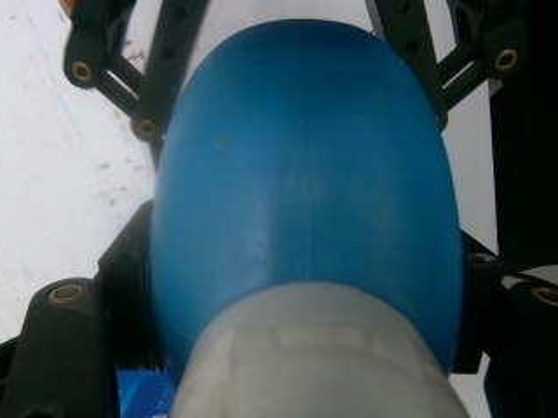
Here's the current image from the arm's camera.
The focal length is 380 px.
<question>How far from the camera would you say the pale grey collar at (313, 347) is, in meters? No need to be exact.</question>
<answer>0.05 m</answer>
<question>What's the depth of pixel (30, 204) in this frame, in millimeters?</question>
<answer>319 mm</answer>
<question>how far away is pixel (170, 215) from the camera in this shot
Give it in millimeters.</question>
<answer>72 mm</answer>
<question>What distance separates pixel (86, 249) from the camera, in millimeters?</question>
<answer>331 mm</answer>
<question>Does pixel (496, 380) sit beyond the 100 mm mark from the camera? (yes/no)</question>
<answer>no</answer>
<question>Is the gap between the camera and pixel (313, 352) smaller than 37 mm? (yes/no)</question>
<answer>no</answer>
